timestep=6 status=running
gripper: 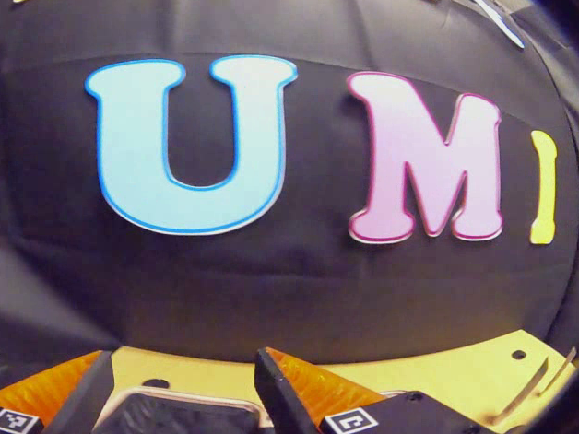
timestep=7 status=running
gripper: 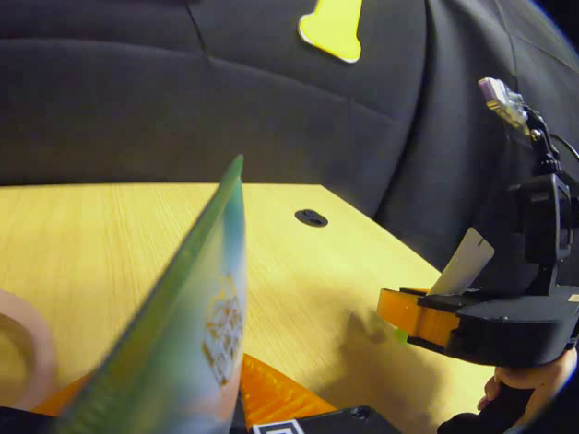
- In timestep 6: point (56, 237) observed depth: 15.9 inches
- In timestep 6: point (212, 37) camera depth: 16.1 inches
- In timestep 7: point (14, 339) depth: 4.8 inches
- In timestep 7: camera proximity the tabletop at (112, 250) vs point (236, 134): the tabletop at (112, 250)
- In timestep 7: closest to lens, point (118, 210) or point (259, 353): point (259, 353)
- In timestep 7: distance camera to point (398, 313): 9.1 inches
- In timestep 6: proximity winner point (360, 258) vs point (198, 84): point (198, 84)
